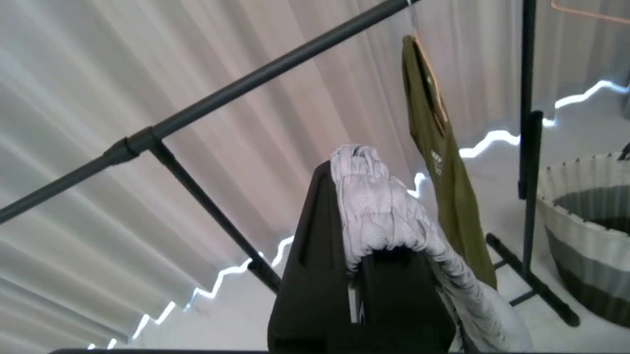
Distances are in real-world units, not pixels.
From pixel (465, 148) to pixel (625, 130) it is 0.7 meters.
As far as I can tell, pixel (580, 118) is 1.6 meters from the camera.
Between pixel (171, 250) and pixel (437, 53), the one that comes first in depth is pixel (437, 53).
Comparing pixel (268, 34) with pixel (625, 130), the nearer to the camera is pixel (268, 34).
